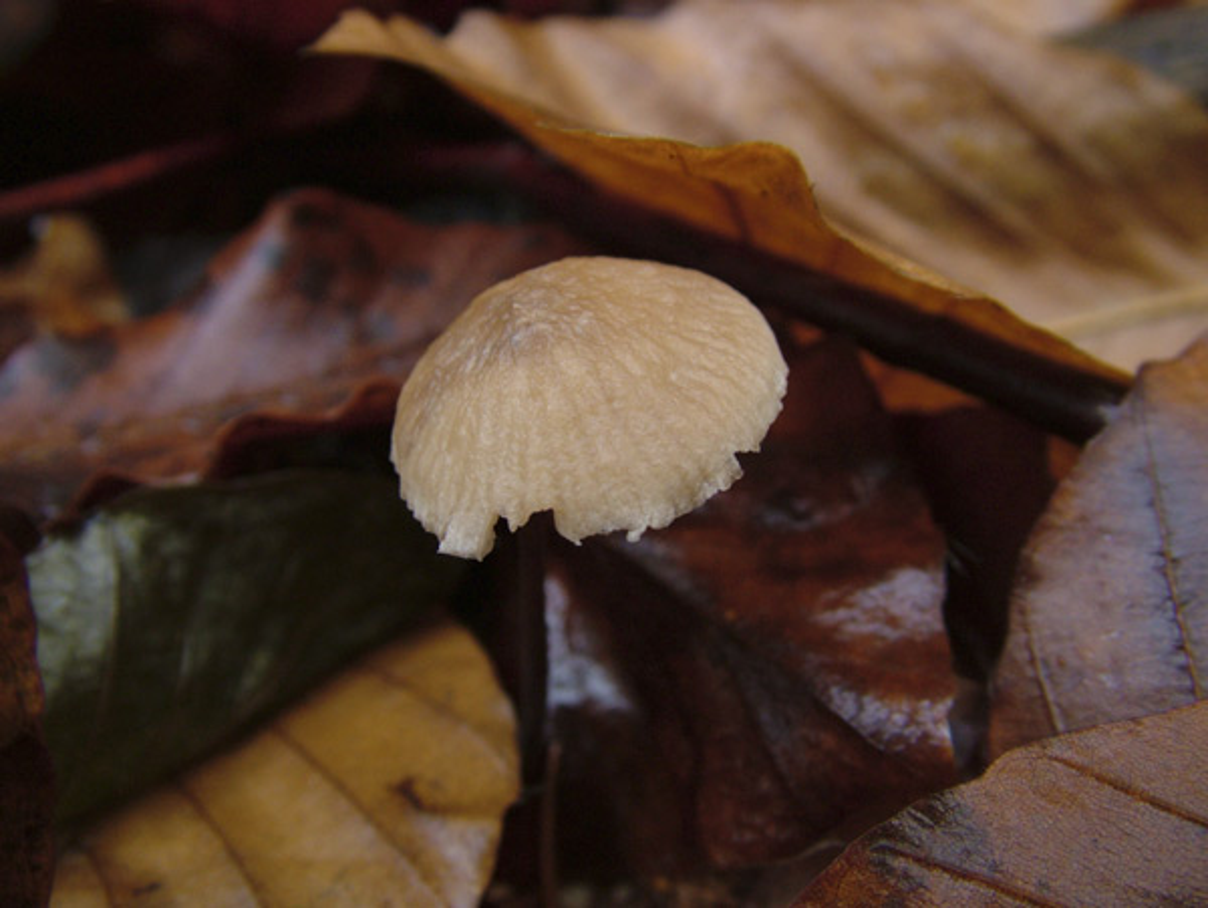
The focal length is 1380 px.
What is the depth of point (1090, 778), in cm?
6.9
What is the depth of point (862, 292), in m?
0.092
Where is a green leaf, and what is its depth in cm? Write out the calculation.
Position in the image: (214, 613)
Opposite edges: (49, 701), (407, 516)
Span in pixels = sqrt((407 - 49)^2 + (701 - 516)^2) = 403 px
Real span: about 2.5 cm
Depth = focal length * real span / span in pixels = 1380 * 2.5 / 403 = 8.6 cm
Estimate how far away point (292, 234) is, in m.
0.108
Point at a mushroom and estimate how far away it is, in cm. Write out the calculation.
Position in the image: (580, 419)
Opposite edges: (439, 548), (733, 290)
Span in pixels = sqrt((733 - 439)^2 + (548 - 290)^2) = 391 px
Real span: about 2.1 cm
Depth = focal length * real span / span in pixels = 1380 * 2.1 / 391 = 7.4 cm
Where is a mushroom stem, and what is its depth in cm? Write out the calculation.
Position in the image: (532, 645)
Opposite edges: (532, 784), (534, 514)
Span in pixels = sqrt((534 - 532)^2 + (784 - 514)^2) = 270 px
Real span: about 1.7 cm
Depth = focal length * real span / span in pixels = 1380 * 1.7 / 270 = 8.7 cm
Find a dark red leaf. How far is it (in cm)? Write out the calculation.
Position in the image: (760, 649)
Opposite edges: (635, 862), (888, 423)
Span in pixels = sqrt((888 - 635)^2 + (862 - 423)^2) = 507 px
Real span: about 3.1 cm
Depth = focal length * real span / span in pixels = 1380 * 3.1 / 507 = 8.4 cm
